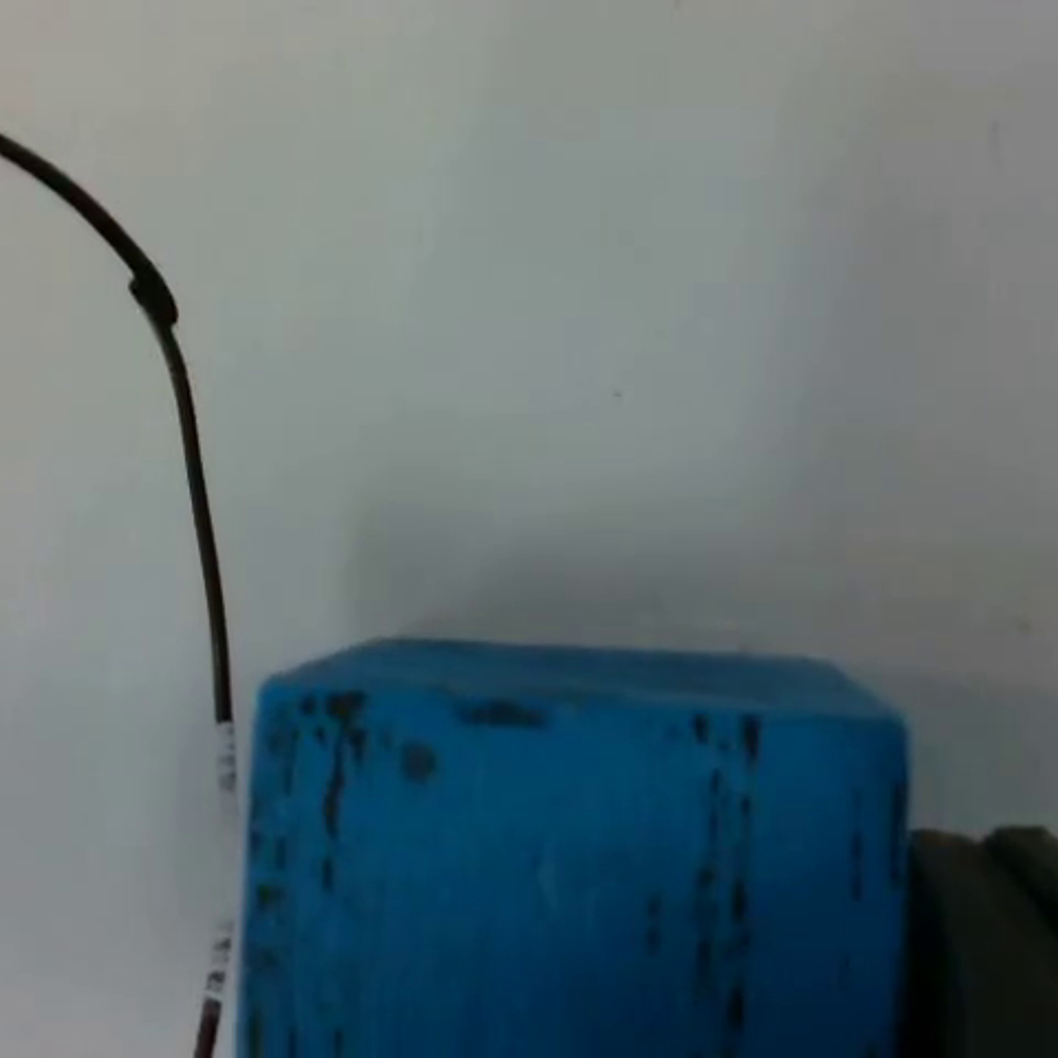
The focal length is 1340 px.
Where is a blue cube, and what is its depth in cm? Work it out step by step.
Pixel: (525, 849)
Endpoints: (250, 848), (904, 848)
Span in the image = 904 - 250 = 654 px
True span ~ 5.0 cm
Distance from the camera = focal length * true span / span in the image = 1340 * 5.0 / 654 = 10.2 cm
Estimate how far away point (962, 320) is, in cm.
15.2
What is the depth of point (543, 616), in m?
0.157
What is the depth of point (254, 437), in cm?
16.3
